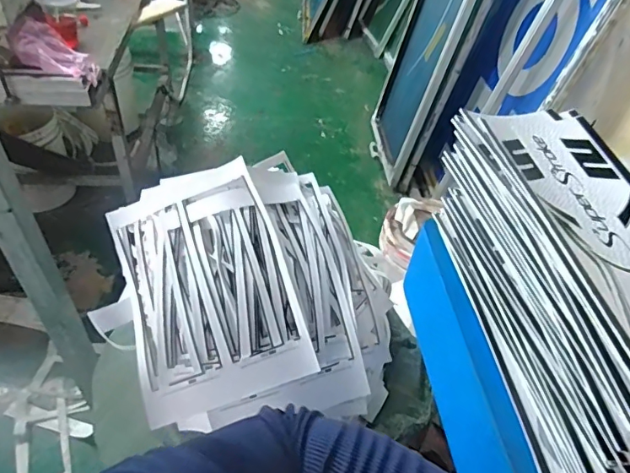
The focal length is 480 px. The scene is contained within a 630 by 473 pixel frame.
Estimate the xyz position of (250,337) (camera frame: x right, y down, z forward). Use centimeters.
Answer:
(-9.1, 14.1, 67.3)

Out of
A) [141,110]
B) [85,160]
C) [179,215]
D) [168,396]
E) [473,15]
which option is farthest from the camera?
[141,110]

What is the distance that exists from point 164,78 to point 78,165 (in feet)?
2.41

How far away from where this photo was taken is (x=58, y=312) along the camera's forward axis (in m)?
0.95

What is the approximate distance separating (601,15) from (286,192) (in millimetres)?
1135

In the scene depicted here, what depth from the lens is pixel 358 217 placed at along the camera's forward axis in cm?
218.1

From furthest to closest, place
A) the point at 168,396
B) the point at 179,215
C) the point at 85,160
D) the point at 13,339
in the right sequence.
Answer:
the point at 85,160 → the point at 13,339 → the point at 179,215 → the point at 168,396

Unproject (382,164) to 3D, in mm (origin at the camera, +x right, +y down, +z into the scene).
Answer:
(326, -348, 2328)

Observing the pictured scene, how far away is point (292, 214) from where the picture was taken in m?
0.79

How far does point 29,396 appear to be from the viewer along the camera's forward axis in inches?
56.90

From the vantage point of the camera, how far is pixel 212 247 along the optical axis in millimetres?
720

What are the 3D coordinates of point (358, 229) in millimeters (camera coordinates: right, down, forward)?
(195, -32, 2182)

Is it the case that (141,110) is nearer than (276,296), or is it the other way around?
(276,296)

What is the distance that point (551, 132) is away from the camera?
426 mm

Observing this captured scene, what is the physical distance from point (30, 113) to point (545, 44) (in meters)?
1.90

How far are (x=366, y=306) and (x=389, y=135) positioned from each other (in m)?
1.67

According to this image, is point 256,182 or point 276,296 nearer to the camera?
point 276,296

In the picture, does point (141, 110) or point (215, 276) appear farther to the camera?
point (141, 110)

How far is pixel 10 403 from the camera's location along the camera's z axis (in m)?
1.43

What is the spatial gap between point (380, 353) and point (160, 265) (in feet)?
1.22

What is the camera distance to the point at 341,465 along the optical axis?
264mm

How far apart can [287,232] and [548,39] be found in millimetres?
1286

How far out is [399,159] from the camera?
2.13 meters
